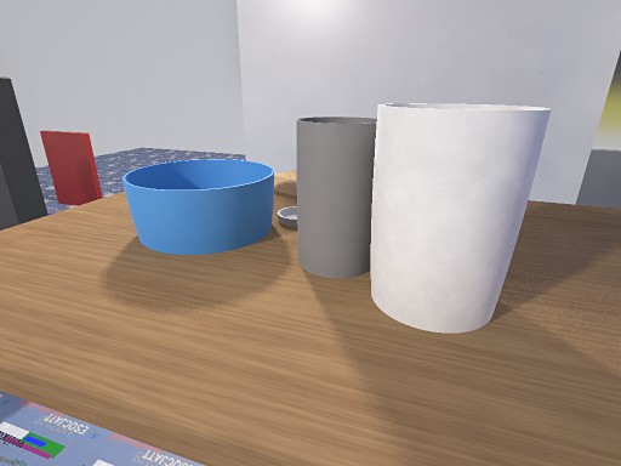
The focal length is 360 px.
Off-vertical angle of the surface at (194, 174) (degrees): 3 degrees
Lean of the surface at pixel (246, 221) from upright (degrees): 5 degrees
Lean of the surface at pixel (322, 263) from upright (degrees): 2 degrees
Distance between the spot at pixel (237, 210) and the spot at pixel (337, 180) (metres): 0.132 m
